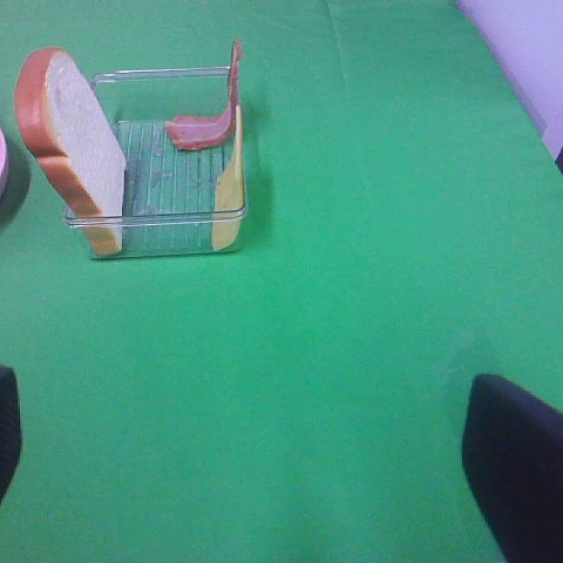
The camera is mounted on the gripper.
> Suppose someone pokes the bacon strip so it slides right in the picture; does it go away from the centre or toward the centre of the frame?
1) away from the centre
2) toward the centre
2
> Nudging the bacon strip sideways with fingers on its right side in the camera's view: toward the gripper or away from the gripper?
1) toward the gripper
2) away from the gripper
2
